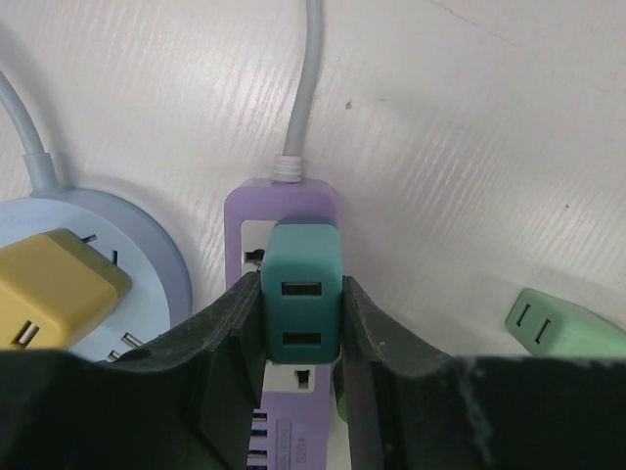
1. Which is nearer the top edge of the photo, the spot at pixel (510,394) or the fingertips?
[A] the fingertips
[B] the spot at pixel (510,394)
A
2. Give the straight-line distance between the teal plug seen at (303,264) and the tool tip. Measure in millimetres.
29 millimetres.
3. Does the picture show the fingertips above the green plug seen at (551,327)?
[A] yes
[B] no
A
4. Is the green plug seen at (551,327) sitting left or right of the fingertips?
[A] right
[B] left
A
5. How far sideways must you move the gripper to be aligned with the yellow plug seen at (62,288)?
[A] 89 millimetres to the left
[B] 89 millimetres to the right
A
